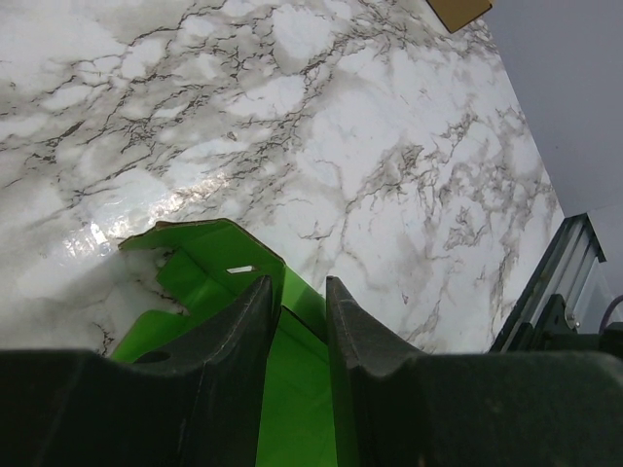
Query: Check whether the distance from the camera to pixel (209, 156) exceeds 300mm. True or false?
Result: false
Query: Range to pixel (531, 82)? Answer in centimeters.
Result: 58.1cm
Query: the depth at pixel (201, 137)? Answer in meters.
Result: 0.222m
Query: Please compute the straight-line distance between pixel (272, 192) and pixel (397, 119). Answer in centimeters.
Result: 16.9cm
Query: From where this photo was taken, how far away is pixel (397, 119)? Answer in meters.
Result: 0.352m
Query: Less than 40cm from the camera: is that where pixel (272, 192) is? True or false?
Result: true
